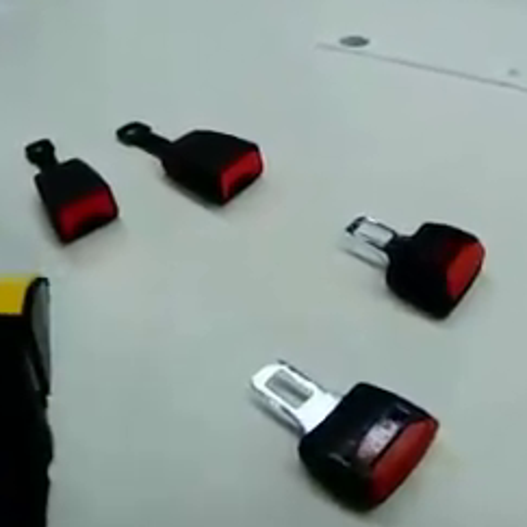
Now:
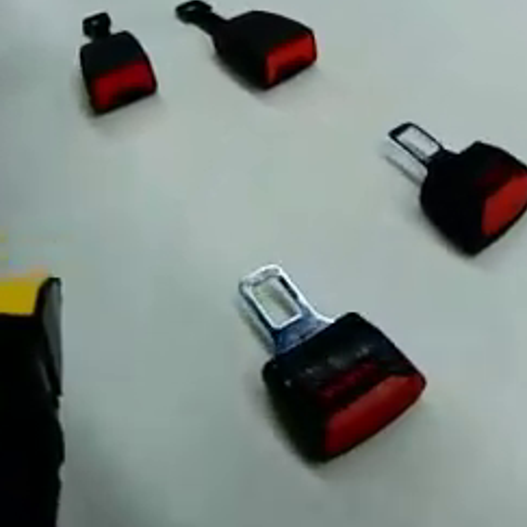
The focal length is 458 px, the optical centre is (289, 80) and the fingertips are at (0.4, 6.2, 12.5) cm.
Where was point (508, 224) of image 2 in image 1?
[466, 288]
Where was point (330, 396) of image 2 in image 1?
[365, 452]
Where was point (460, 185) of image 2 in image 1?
[420, 262]
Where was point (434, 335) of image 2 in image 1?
[431, 387]
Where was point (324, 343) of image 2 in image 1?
[345, 412]
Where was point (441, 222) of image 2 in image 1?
[409, 296]
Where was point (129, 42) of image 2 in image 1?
[83, 170]
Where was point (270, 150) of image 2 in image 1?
[237, 259]
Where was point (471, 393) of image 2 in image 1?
[476, 428]
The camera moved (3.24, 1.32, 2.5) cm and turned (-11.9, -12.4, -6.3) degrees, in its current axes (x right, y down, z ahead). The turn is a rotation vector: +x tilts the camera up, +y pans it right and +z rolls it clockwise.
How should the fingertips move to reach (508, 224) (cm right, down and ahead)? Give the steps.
In image 1: (466, 288)
Lens distortion: too large to triangulate
Depth by eye ≈ 19.9 cm
Right of the camera ≈ 10.8 cm
Down from the camera ≈ 7.1 cm
Offset = (right, down, depth) - fingertips = (10.8, 7.1, 19.9) - (0.4, 6.2, 12.5) = (10.4, 0.9, 7.4) cm
Between the fingers? no
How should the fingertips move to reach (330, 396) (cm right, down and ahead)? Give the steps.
In image 1: (365, 452)
Lens distortion: large, but it mostly cancels out here
Without the rotation = (365, 452) rotated by (11.9, 12.4, 6.3) degrees = (421, 338)
Shift in x = 421 - 330 = 91 px
Pixels from centre = 421 - 289 = 132 px
Depth = (focal length · move right - pixels from centre · move ahead) / shift = (458 · 3.24 - 132 · 2.5) / 91 = (1483.92 - 330) / 91 = 1153.92 / 91 = 12.7 cm
Right of the camera ≈ 1.4 cm
Down from the camera ≈ 10.7 cm
Offset = (right, down, depth) - fingertips = (1.4, 10.7, 12.7) - (0.4, 6.2, 12.5) = (1.0, 4.5, 0.2) cm
Between the fingers? no
